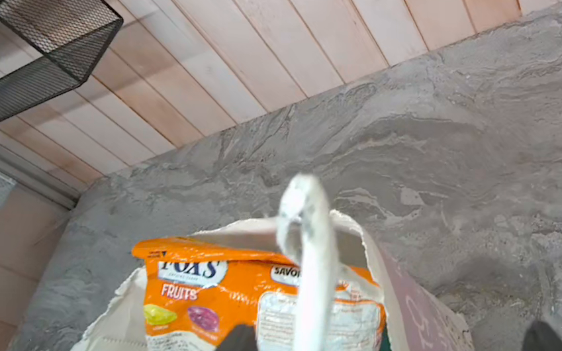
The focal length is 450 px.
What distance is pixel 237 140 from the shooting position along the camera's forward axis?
0.80 meters

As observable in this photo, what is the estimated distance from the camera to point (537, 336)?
0.279ft

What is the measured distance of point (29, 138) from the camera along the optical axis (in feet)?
3.09

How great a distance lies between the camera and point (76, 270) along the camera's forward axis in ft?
2.90

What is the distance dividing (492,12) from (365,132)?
234 mm

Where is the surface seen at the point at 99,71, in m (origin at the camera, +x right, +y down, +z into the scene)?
(-0.276, -0.161, 0.782)

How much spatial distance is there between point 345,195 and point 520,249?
0.23m

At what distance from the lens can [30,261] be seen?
3.023ft

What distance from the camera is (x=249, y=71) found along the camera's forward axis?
716 millimetres

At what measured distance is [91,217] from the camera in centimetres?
95.3

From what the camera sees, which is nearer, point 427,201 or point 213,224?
point 427,201

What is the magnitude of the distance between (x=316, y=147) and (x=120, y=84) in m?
0.35

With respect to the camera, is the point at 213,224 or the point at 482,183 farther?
the point at 213,224

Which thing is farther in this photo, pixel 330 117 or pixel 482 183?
pixel 330 117

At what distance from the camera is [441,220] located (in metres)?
0.47

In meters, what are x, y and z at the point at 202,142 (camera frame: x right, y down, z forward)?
(-0.132, -0.062, 0.863)

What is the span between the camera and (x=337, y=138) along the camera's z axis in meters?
0.65

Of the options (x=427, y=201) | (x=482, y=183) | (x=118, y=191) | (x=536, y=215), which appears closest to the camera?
(x=536, y=215)

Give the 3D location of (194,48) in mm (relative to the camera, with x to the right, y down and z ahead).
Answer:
(-124, -182, 704)

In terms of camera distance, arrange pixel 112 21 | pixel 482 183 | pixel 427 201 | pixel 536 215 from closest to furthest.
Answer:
1. pixel 536 215
2. pixel 482 183
3. pixel 427 201
4. pixel 112 21

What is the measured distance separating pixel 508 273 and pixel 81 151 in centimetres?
82.7

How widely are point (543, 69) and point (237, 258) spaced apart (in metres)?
0.43

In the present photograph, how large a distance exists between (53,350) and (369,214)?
1.731 ft
